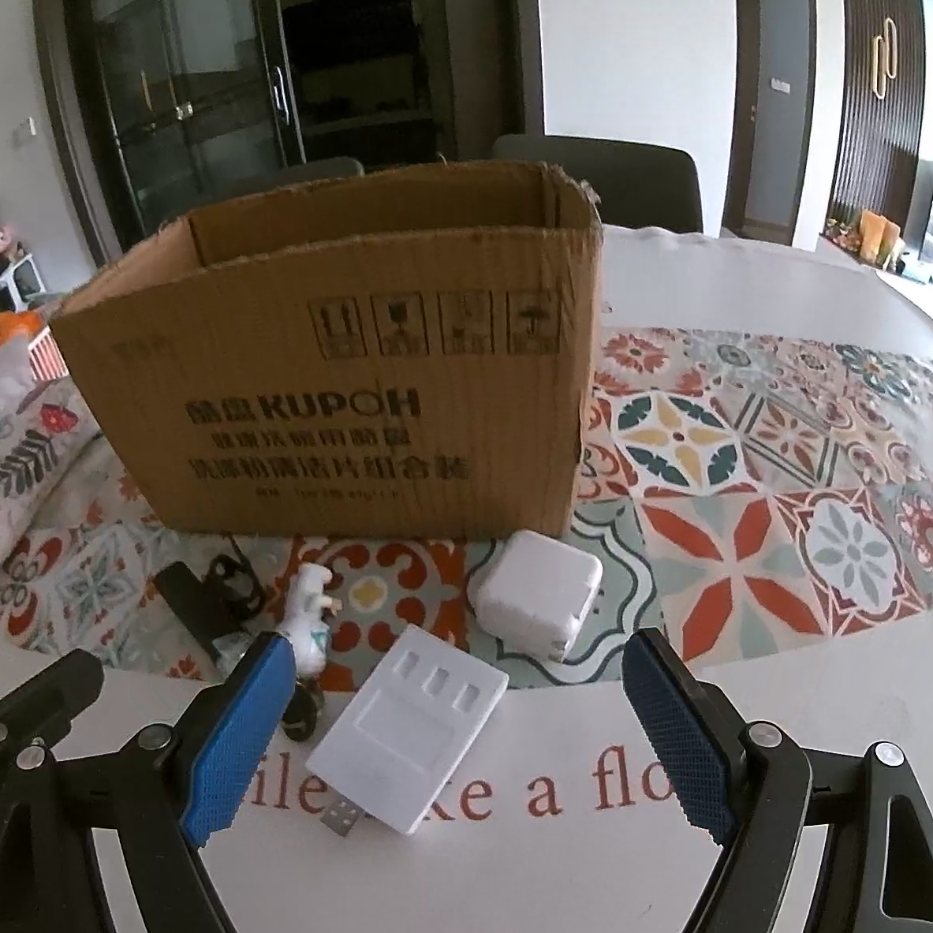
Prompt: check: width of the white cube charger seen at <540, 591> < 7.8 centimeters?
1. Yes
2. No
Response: 1

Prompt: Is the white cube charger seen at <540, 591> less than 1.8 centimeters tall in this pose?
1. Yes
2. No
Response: 2

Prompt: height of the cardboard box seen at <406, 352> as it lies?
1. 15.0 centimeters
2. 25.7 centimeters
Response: 1

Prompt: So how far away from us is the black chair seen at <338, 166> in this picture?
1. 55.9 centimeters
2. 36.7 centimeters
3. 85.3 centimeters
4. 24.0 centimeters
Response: 1

